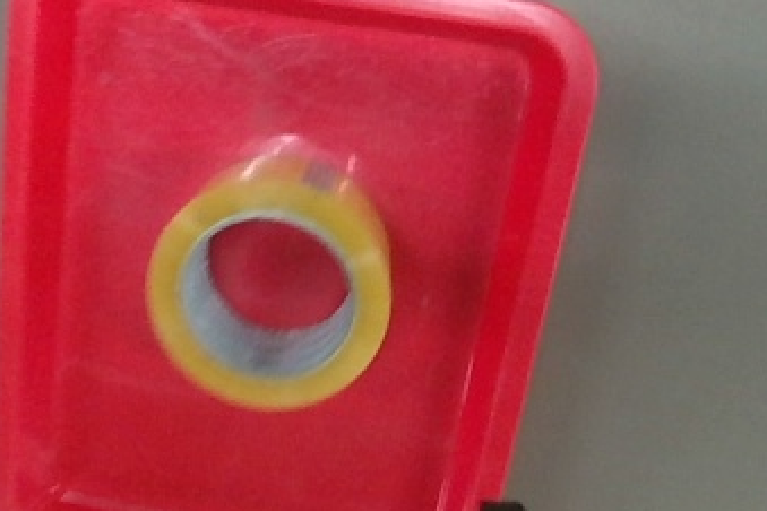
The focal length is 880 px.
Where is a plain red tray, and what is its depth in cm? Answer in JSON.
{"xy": [157, 62], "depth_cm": 42.4}
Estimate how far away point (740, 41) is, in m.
0.390
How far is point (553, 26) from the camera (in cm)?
37.2
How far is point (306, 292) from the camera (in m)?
0.449
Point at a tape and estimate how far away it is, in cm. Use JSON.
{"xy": [252, 367], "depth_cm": 41.8}
